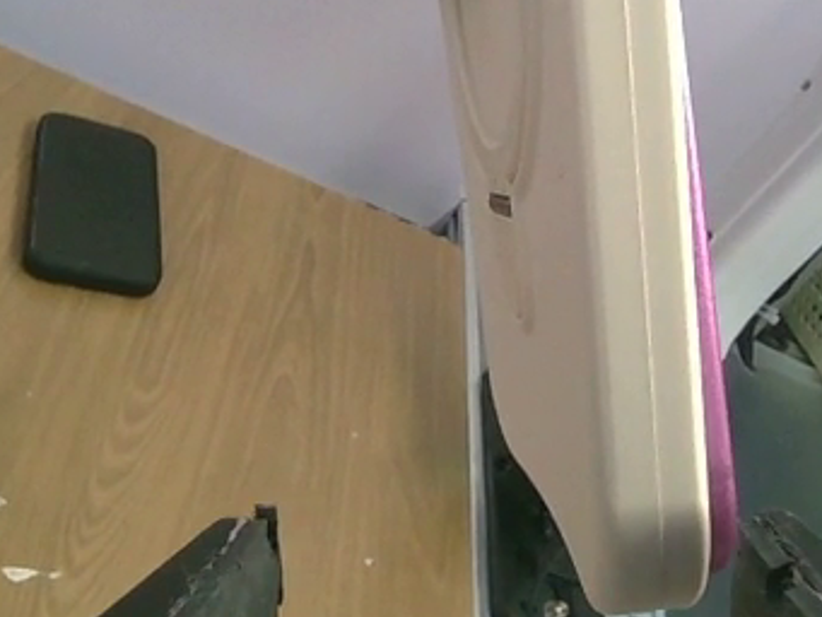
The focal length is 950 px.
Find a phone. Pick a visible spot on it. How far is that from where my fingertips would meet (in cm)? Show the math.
Where the fingertips would meet: at (503, 570), depth: about 9.5 cm
Phone: at (95, 198), depth: about 57.2 cm
Ahead = object depth - fingertip depth = 57.2 - 9.5 = 47.7 cm
Right of the fingertips: about -24.4 cm
Down from the fingertips: about -5.4 cm
Straight-line distance = sqrt(ahead^2 + right^2 + down^2) = sqrt(47.7^2 + (-24.4)^2 + (-5.4)^2) = 53.8 cm
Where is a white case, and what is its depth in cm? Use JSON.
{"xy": [560, 10], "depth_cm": 9.0}
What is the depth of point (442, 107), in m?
0.776
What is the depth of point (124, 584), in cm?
41.2
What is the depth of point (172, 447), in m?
0.480
